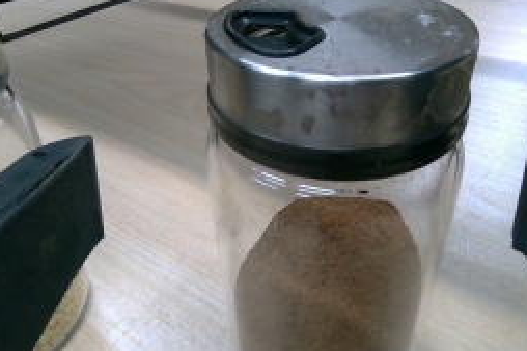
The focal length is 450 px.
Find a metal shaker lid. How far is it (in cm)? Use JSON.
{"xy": [341, 59], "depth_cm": 7.8}
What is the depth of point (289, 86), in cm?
7.5
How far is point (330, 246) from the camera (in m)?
0.090
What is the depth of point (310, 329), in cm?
10.3
